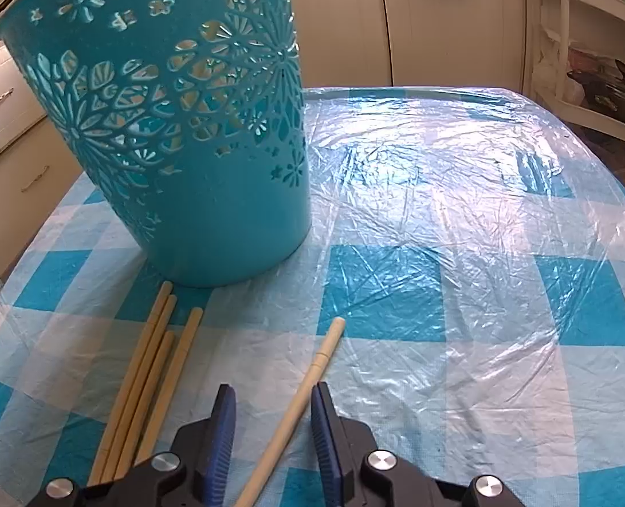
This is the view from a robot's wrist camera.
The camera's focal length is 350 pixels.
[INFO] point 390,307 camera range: 15.1 cm
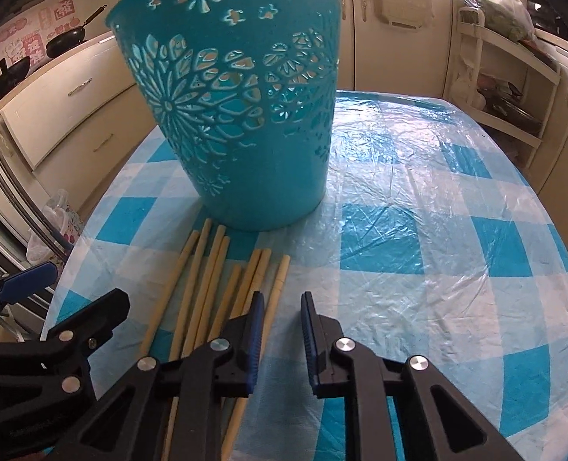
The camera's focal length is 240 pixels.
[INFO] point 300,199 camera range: 15.1 cm
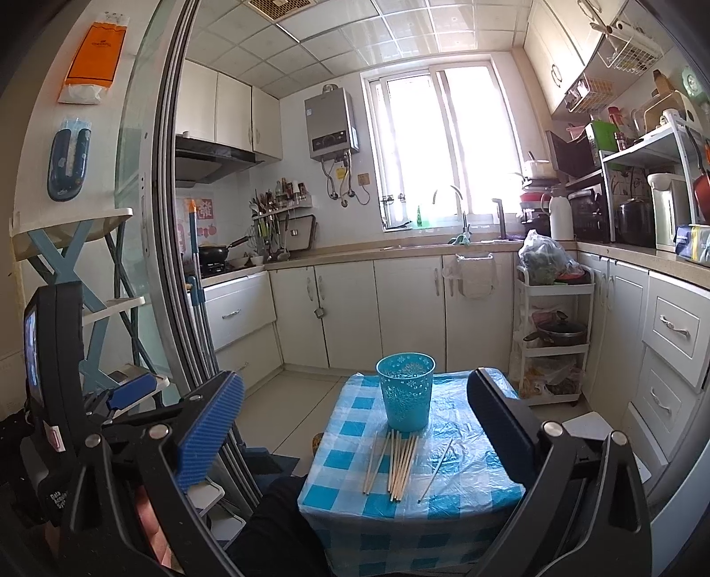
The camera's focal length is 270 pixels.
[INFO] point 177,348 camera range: 51.2 cm
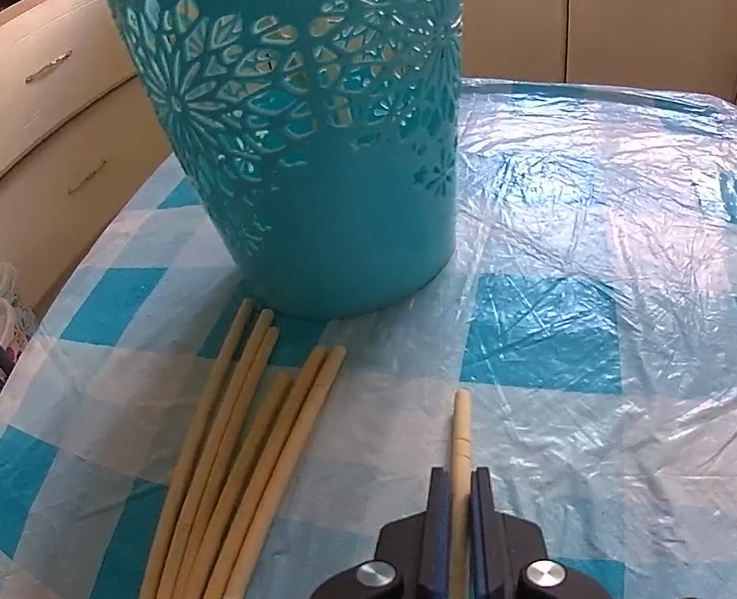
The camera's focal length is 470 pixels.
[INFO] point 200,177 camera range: 15.1 cm
